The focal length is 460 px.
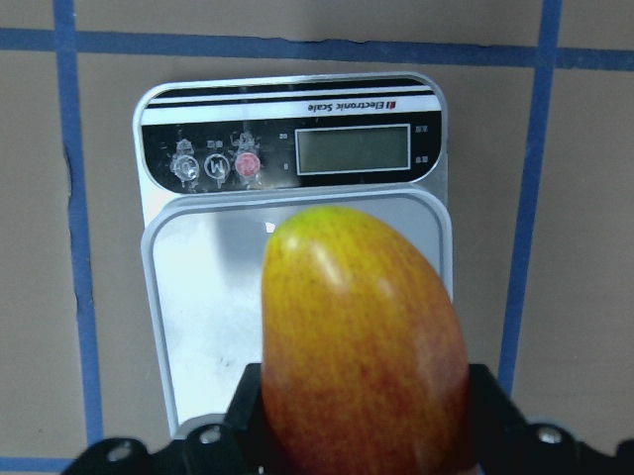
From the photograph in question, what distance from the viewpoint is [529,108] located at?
0.24m

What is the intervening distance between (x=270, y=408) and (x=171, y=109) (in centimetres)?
15.0

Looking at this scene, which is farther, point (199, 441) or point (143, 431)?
point (143, 431)

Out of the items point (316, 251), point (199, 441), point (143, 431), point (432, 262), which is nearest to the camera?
point (199, 441)

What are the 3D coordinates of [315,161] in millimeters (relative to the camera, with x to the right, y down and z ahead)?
(-5, -37, 228)

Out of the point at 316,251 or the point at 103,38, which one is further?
the point at 103,38

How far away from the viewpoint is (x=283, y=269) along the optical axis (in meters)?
0.13

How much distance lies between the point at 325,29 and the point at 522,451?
0.20 metres

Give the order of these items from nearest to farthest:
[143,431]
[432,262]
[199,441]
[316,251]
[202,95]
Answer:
1. [199,441]
2. [316,251]
3. [202,95]
4. [432,262]
5. [143,431]

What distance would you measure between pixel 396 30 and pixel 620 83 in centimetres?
12.4

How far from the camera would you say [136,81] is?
230mm

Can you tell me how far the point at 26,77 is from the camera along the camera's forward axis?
0.744 ft

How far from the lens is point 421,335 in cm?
12.2

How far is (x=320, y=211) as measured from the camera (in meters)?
0.14

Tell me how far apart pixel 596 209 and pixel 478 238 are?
69 millimetres

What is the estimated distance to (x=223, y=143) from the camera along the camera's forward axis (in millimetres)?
222

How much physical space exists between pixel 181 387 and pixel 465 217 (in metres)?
0.18

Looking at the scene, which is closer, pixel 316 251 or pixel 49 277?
pixel 316 251

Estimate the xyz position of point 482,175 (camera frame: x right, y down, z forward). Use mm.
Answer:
(86, -33, 253)

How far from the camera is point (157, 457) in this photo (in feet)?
0.33

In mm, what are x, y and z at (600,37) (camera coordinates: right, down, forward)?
(142, -103, 238)

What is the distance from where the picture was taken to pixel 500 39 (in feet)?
0.77

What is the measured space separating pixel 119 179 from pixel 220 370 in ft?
0.37
